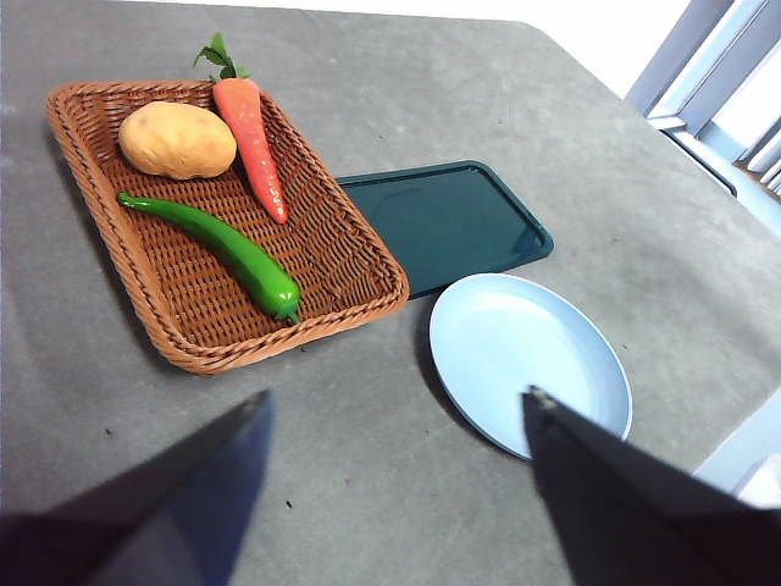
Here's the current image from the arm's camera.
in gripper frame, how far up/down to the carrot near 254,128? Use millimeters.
up 37 millimeters
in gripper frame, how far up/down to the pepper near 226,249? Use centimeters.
down 4.6 centimeters
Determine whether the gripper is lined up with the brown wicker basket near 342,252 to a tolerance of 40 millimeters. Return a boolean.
false
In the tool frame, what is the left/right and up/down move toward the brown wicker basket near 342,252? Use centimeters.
left 4.8 centimeters, then down 5.8 centimeters
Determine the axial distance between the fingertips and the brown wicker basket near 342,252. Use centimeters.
33.3 centimeters
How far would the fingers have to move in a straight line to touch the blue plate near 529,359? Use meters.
0.408 meters
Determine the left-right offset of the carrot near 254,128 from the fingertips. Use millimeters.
left 128 millimeters
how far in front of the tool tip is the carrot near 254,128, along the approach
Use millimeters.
397 millimeters
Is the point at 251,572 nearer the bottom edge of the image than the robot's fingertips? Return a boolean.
true
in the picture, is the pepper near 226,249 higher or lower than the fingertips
higher
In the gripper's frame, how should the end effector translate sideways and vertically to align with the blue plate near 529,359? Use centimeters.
right 12.2 centimeters, then down 16.9 centimeters
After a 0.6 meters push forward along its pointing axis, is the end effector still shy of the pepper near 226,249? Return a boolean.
false
